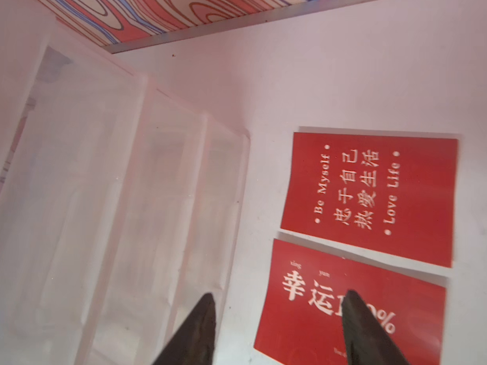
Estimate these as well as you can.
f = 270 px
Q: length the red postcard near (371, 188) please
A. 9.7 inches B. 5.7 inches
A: B
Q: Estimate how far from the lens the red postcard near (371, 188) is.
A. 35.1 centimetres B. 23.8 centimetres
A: B
